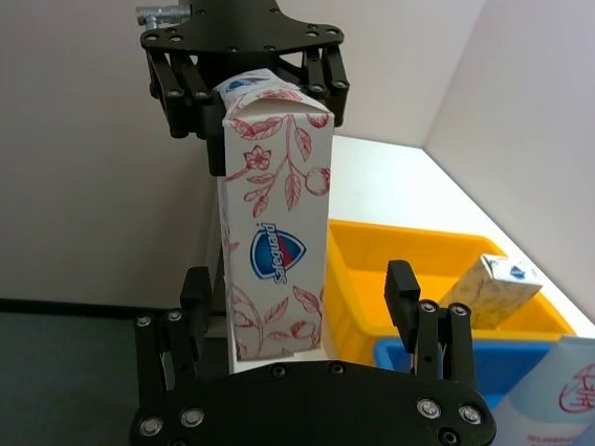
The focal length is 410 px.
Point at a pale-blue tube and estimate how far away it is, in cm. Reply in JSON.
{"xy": [577, 398], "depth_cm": 24.7}
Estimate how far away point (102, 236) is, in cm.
105.6
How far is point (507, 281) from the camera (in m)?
0.407
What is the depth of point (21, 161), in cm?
91.2
